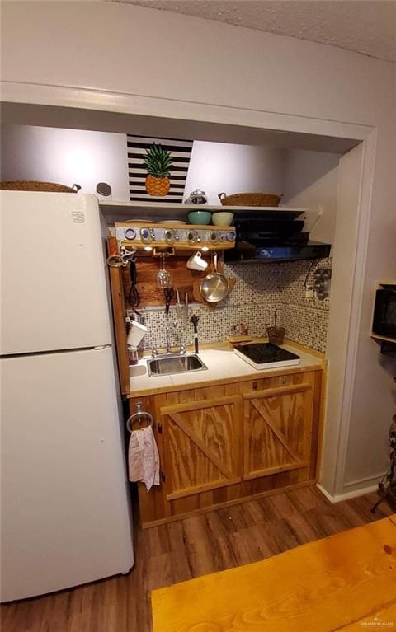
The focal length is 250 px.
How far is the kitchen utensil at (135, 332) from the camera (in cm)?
157.2
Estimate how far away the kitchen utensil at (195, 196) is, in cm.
166.5
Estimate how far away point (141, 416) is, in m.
1.380
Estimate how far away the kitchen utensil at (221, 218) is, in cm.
164.7
